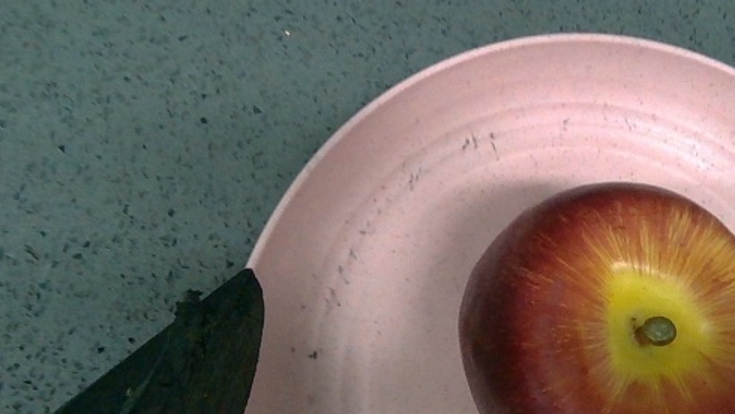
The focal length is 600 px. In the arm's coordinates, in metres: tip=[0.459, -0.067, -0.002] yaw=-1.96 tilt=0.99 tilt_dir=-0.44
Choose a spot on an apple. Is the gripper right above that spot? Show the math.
Apple: pixel (617, 354)
Spot straight below the gripper: (482, 332)
Offset right in the picture ≈ 0.026 m
Offset up in the picture ≈ -0.006 m
Picture right, in the arm's axes = (cos(yaw), sin(yaw)) = (cos(-1.96), sin(-1.96)) = (-0.379, -0.925)
Picture up, in the arm's axes = (-sin(yaw), cos(yaw)) = (0.925, -0.379)
Move = offset right × picture right + offset up × picture up = 0.026 × (-0.379, -0.925) + (-0.006) × (0.925, -0.379) = (-0.015, -0.022) m
Target = tip + move = (0.459, -0.067) + (-0.015, -0.022) = (0.444, -0.089) m
Length of the move = √((-0.015)² + (-0.022)²) = 0.027 m
Lined up (within 0.02 m)? 0.027 ≥ 0.02, so no
